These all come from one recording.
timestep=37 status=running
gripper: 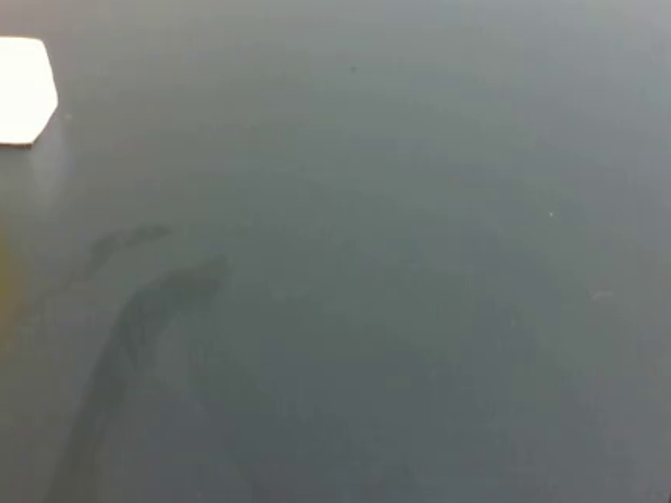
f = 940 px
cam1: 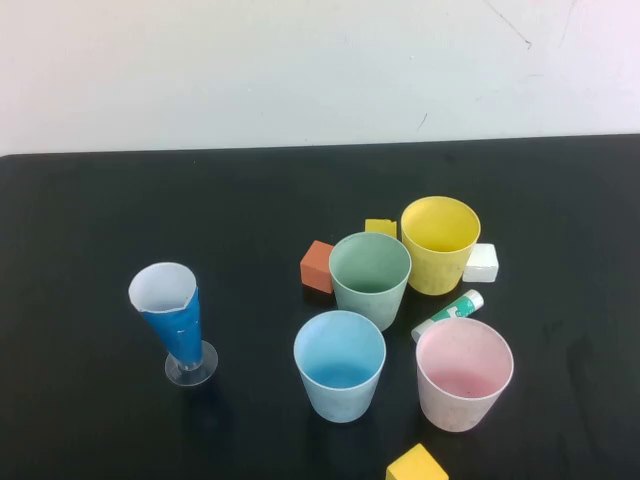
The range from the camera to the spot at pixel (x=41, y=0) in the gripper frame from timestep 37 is 17.3 inches.
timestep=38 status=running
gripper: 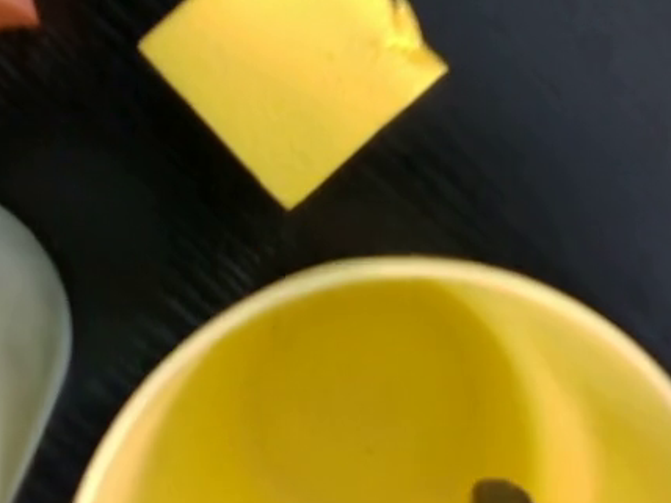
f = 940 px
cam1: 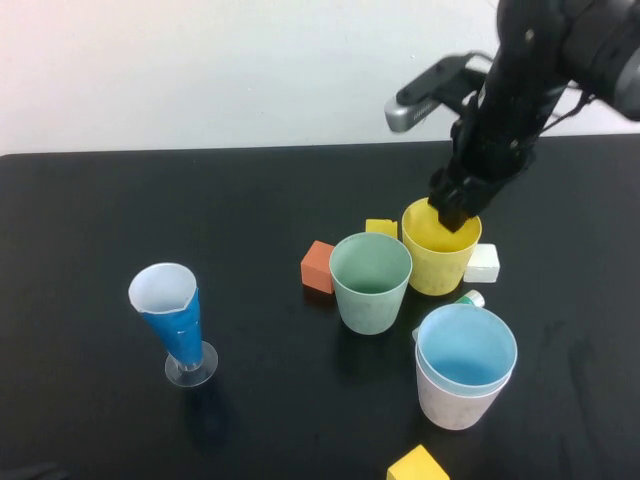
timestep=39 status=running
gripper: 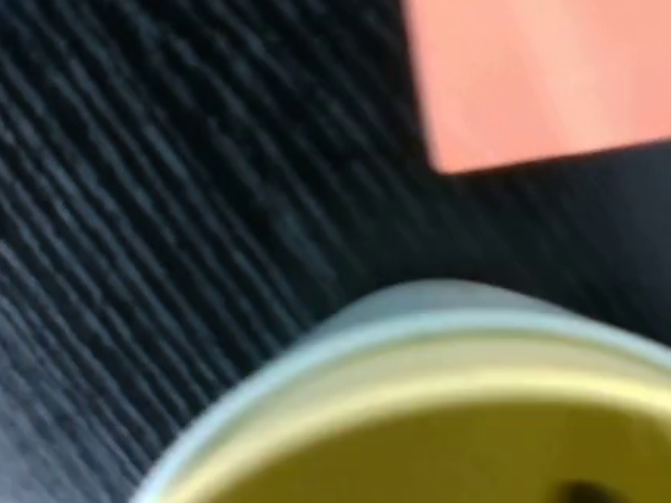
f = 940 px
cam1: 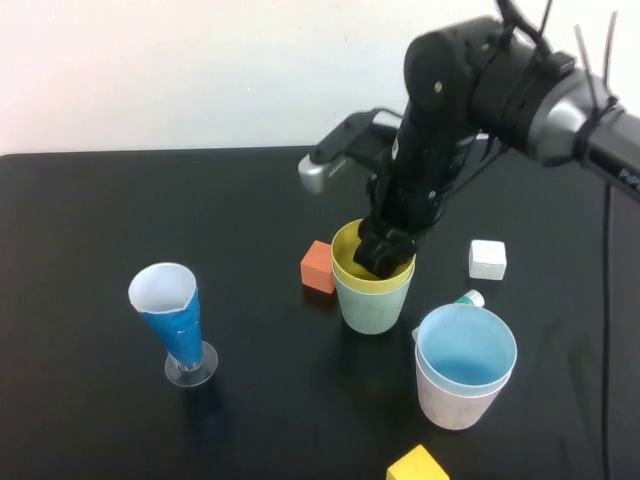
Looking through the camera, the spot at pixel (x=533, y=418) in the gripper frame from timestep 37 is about 9.8 inches away.
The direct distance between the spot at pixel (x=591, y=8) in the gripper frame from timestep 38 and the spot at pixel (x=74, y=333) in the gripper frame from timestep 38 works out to 4.9 inches.
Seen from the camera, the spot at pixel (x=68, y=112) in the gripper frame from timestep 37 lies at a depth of 14.4 inches.
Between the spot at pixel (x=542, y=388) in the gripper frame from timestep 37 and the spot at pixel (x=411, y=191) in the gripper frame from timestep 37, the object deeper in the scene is the spot at pixel (x=411, y=191) in the gripper frame from timestep 37.
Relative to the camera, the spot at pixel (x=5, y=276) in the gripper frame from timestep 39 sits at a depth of 7.1 inches.
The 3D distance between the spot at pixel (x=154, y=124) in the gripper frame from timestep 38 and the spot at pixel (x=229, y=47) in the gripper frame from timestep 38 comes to 0.9 inches.
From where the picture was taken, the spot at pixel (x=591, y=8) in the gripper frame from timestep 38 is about 7.6 inches away.
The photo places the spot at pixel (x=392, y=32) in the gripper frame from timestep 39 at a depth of 6.7 inches.
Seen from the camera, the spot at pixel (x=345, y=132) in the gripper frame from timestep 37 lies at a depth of 14.1 inches.
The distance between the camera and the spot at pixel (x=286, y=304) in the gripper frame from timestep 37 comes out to 11.1 inches.
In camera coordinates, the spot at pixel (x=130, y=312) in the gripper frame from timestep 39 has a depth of 7.1 inches.
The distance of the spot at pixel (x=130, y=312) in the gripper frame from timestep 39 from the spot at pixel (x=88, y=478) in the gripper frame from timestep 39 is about 1.4 inches.
